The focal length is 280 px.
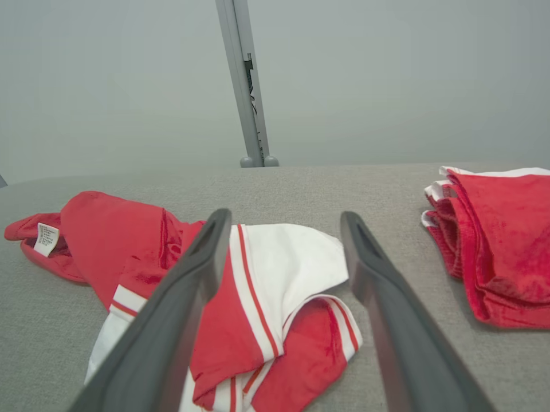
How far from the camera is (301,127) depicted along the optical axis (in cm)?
70.3

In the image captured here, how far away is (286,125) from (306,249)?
521 mm

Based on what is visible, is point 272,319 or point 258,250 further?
point 258,250

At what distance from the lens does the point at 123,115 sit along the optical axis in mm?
779

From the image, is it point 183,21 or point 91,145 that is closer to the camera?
point 183,21

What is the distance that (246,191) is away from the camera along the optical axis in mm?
394

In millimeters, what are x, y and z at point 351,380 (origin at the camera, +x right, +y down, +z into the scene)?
(51, 116, 183)

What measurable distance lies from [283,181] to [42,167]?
97.4cm

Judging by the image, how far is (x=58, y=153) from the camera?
35.68 inches

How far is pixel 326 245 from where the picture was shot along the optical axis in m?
0.25

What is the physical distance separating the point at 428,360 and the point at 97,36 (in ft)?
2.88

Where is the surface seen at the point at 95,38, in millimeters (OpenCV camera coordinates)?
(-430, -402, 668)

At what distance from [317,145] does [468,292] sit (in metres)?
0.57

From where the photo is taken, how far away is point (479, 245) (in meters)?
0.20

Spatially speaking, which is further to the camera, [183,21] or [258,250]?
[183,21]

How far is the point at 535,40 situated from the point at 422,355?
2.410 ft

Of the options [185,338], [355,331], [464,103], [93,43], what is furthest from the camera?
[93,43]

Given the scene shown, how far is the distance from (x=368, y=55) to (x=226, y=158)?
44.1 centimetres

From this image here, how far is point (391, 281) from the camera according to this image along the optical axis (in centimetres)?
7.7

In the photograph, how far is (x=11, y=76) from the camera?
2.527ft

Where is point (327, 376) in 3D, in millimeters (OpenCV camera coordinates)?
(33, 109, 176)

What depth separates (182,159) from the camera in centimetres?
82.7

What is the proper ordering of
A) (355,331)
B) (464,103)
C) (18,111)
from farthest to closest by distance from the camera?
(18,111), (464,103), (355,331)
